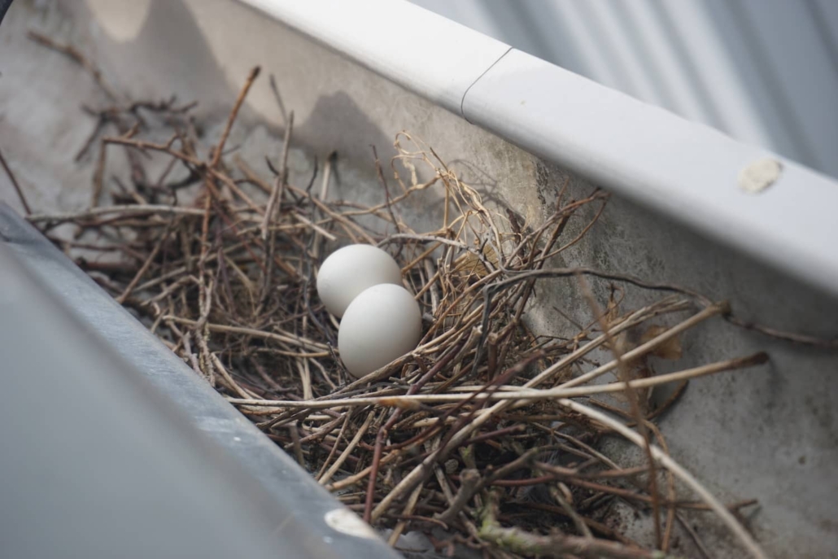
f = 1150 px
**How much more distant than the brown stick near (233, 115) is the spot at pixel (51, 83), in m?**
around 0.10 meters

**How far is the white egg near (379, 329) from me, looking through this camera, in m?**
around 0.40 meters

**distance camera the spot at pixel (491, 101)
I need it in m.**
around 0.37 meters

**How far off is the spot at pixel (538, 103) from whoever took this picture, in m?**
around 0.36 meters

